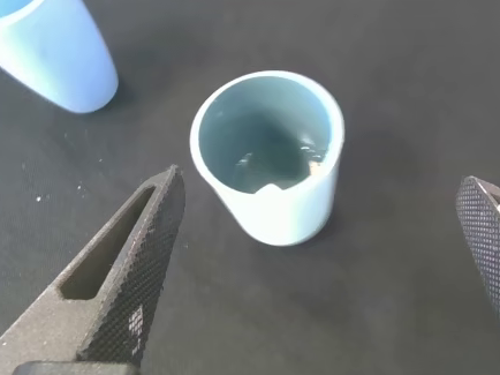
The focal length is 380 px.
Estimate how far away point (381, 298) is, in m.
0.25
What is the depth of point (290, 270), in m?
0.26
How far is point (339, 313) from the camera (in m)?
0.25
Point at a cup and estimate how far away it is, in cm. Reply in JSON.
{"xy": [267, 125], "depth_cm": 23.1}
